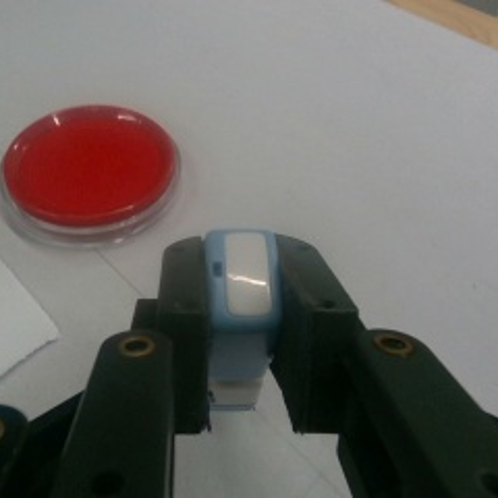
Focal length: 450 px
> For a person standing where the camera is and facing the same way, which hand, left or right, is farther from the lid?
right
> Which side should I shove the lid from, left or right, so it slides out of the frame across the more distant side edge?
left
